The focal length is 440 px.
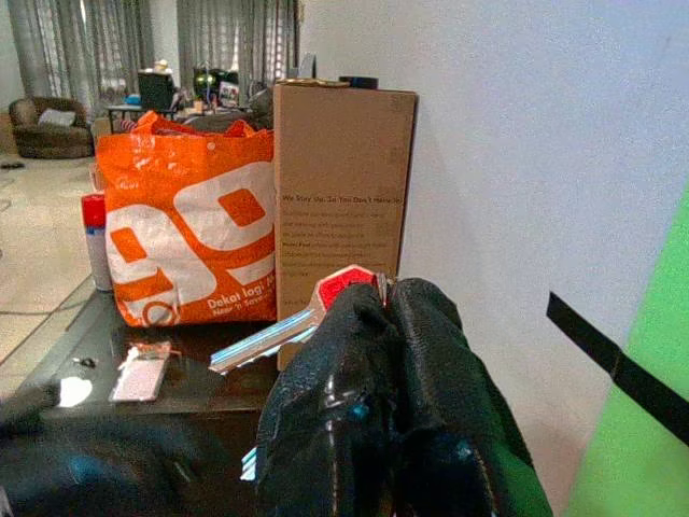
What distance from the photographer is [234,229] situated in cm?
67.4

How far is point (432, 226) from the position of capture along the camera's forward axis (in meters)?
0.490

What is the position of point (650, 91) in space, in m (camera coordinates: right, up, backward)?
(0.150, 0.079, -0.210)

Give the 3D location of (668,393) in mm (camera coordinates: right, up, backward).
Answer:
(146, -64, -194)

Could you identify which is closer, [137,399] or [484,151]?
[484,151]

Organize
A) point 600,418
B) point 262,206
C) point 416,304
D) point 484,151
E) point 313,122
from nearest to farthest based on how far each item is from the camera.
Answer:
point 416,304, point 600,418, point 484,151, point 313,122, point 262,206

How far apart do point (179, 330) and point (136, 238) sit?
165 mm

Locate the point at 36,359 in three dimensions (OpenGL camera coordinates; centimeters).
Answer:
(-46.3, -16.0, -64.5)

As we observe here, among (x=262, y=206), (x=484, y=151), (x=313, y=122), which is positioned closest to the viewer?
(x=484, y=151)

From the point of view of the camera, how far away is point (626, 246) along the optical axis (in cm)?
22.1

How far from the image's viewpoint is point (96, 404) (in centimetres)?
55.5

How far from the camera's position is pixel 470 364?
6.8cm

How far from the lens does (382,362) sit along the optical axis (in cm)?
6.6

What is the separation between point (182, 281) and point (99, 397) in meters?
0.202

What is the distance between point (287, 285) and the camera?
0.587 m

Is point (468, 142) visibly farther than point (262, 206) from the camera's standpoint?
No

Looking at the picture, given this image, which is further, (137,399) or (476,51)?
(137,399)

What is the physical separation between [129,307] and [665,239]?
0.723 meters

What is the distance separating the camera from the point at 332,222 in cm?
56.8

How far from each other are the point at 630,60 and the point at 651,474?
204 mm

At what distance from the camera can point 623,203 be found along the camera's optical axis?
22.3cm

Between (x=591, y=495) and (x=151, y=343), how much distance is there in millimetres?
629

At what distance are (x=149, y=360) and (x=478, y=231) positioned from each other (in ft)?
1.664
